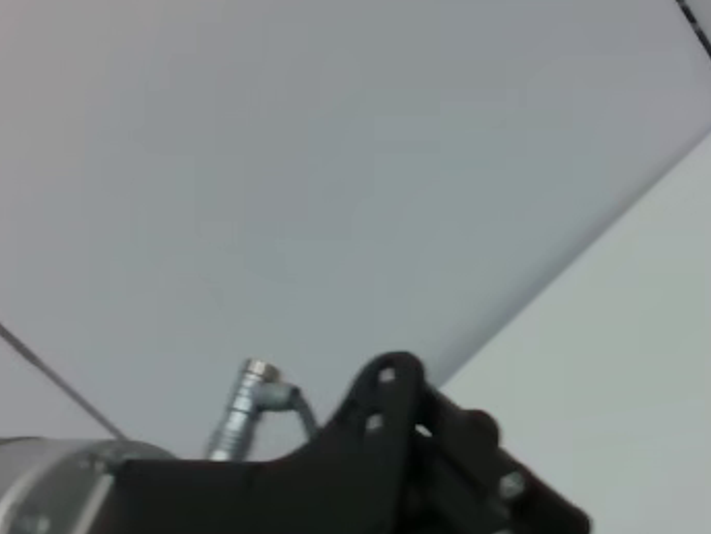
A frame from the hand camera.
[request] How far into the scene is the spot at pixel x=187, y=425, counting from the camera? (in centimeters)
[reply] 70.1
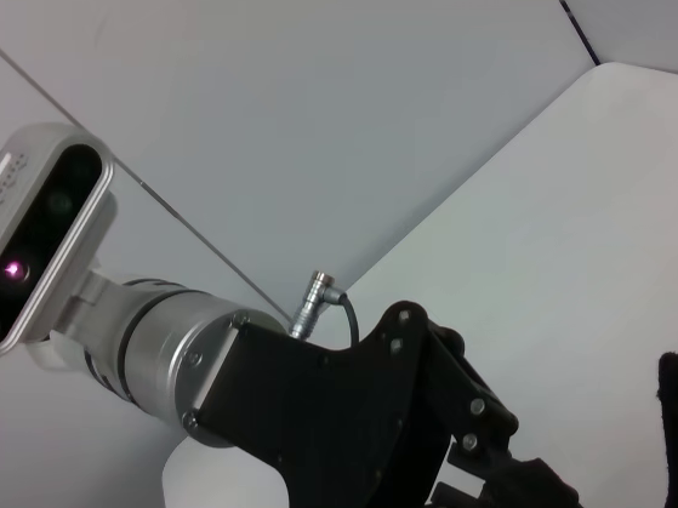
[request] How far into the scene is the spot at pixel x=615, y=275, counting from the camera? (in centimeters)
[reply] 51.7
